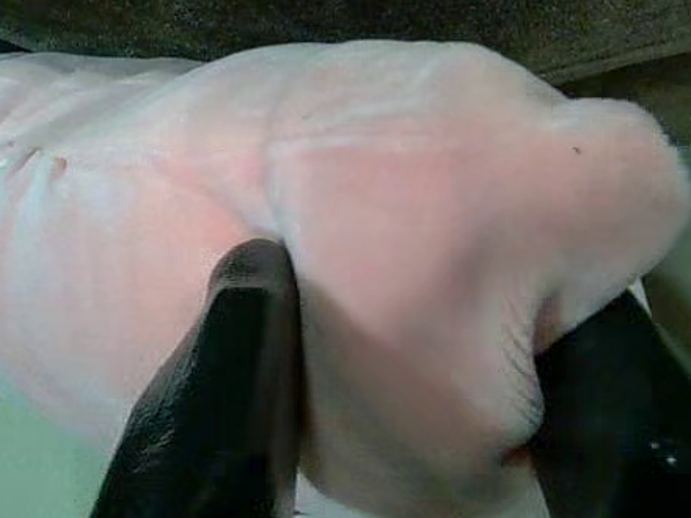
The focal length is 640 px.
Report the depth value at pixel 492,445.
That's 75 mm.
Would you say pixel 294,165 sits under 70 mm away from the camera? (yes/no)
No
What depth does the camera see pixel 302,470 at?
I'd estimate 92 mm.
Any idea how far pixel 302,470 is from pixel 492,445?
About 30 mm.
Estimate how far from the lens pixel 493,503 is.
Roughly 84 mm from the viewpoint.
